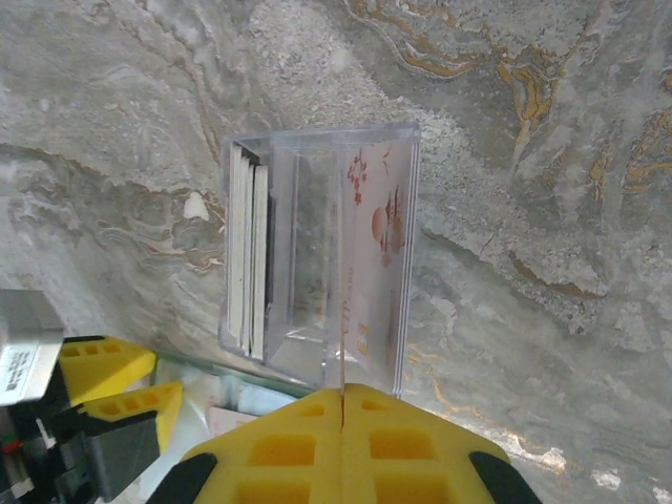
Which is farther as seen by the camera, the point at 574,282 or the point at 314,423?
the point at 574,282

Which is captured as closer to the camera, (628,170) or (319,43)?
(628,170)

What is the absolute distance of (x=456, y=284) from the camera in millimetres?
194

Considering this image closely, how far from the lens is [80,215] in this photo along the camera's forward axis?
0.318 m

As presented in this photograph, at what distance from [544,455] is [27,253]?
1.359ft

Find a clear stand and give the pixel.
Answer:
(315, 252)

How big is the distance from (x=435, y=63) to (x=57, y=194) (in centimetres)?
30.9

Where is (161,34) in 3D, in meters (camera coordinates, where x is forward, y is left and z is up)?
(0.262, 0.114, 0.141)

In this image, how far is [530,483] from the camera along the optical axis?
0.614ft

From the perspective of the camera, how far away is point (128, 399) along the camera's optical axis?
0.776 feet

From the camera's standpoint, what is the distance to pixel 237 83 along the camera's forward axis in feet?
0.784

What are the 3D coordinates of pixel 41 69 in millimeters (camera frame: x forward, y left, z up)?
(322, 234, 145)

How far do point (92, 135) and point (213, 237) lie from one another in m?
0.136

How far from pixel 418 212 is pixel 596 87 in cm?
8.7

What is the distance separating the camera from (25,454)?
19.7cm

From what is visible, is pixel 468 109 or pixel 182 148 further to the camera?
pixel 182 148

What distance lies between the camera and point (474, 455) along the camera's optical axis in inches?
2.45

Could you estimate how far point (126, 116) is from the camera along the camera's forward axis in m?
0.283
